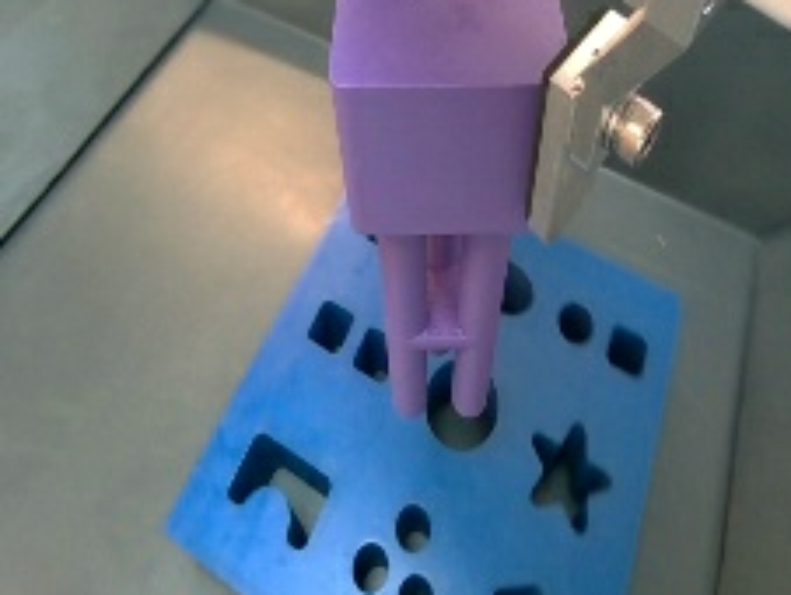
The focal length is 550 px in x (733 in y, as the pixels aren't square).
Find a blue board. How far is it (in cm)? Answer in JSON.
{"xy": [393, 547], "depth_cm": 28.3}
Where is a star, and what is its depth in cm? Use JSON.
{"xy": [568, 477], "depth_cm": 34.1}
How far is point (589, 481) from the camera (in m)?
0.32
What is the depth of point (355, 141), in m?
0.12
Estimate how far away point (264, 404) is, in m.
0.32
